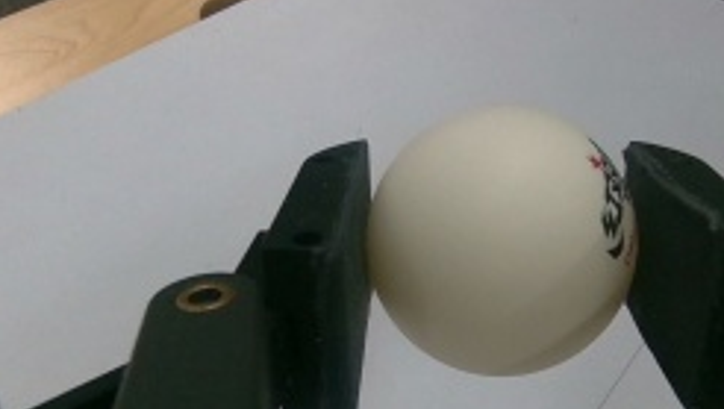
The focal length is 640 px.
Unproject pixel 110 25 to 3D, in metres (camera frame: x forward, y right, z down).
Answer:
(0.426, -0.152, -0.109)

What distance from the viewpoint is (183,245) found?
0.942 ft

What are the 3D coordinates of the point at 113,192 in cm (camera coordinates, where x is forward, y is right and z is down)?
(30.7, -11.0, -0.5)

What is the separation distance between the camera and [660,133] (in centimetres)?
34.7

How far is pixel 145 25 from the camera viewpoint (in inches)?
16.83

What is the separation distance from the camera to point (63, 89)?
1.157 ft

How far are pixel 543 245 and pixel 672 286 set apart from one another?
0.067ft

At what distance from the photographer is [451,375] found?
24.7 centimetres

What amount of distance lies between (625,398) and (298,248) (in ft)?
0.689

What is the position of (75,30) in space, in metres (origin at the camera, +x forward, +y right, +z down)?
(0.420, -0.170, -0.103)

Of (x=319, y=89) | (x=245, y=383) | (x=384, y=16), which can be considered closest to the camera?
(x=245, y=383)

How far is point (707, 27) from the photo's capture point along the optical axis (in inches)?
16.52

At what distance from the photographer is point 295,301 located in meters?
0.082

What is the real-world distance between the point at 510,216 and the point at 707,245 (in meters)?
0.026

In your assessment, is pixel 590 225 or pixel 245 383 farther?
pixel 590 225

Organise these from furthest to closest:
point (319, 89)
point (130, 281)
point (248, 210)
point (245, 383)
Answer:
point (319, 89) > point (248, 210) > point (130, 281) > point (245, 383)

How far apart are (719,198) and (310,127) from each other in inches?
10.52

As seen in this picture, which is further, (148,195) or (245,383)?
(148,195)

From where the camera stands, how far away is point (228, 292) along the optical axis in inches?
3.14

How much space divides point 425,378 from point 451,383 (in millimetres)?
11

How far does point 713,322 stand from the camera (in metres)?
0.076

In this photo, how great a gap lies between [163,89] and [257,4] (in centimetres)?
9.1

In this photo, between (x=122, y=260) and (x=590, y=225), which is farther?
(x=122, y=260)
